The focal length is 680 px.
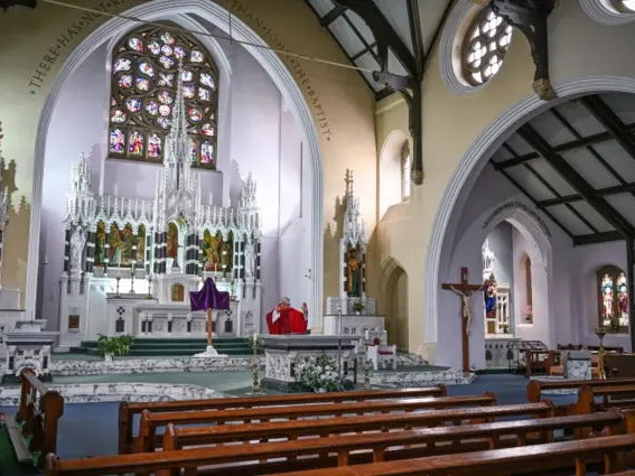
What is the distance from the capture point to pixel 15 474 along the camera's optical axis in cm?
580

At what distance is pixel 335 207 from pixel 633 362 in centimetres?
790

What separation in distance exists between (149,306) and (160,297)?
4.43 ft

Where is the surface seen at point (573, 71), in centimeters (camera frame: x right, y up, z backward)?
(445, 289, -1164)

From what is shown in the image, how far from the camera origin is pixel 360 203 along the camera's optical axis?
17.4 metres

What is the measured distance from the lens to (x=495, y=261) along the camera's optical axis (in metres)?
20.2

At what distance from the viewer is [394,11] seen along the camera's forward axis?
15510 mm

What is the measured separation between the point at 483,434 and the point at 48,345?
29.9 feet

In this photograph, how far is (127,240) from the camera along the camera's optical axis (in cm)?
1803

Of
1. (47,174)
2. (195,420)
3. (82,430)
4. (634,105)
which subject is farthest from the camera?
(47,174)

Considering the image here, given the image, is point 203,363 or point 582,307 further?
point 582,307

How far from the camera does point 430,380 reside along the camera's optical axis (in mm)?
13688

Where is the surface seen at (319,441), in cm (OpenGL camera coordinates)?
(1, -106, -352)

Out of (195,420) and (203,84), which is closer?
(195,420)

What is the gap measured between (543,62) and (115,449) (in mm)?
9605

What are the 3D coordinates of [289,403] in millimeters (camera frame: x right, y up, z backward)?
(-247, -1464, -5974)

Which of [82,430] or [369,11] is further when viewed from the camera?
[369,11]

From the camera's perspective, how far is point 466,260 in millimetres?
16159

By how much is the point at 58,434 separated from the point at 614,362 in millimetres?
9868

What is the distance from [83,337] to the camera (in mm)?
16681

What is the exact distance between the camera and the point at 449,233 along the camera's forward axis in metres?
15.2

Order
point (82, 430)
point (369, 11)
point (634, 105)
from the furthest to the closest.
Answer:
point (369, 11) > point (634, 105) > point (82, 430)

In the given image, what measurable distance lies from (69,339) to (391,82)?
9.82 meters
